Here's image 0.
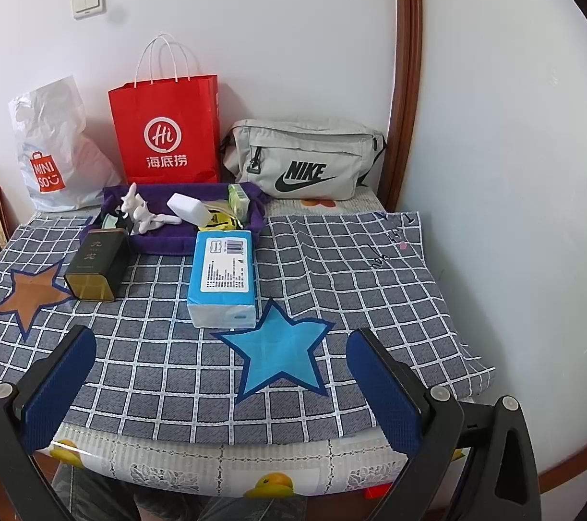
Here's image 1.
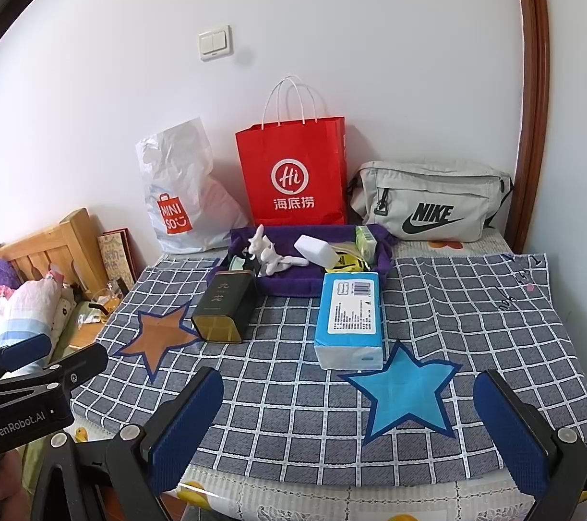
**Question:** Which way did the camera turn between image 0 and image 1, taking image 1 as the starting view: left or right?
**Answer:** Right

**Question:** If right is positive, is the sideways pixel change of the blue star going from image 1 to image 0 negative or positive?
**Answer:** Negative

